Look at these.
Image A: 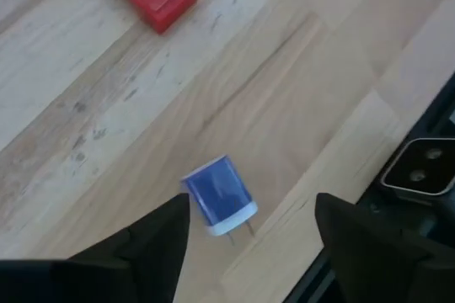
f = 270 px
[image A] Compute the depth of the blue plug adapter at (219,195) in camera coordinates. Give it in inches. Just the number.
5.3
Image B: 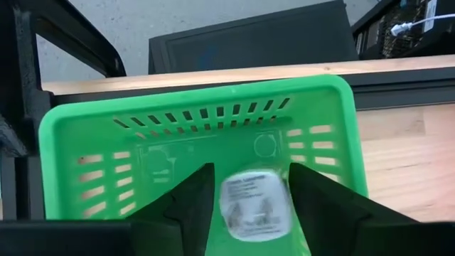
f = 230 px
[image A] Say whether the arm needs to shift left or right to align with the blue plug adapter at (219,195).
left
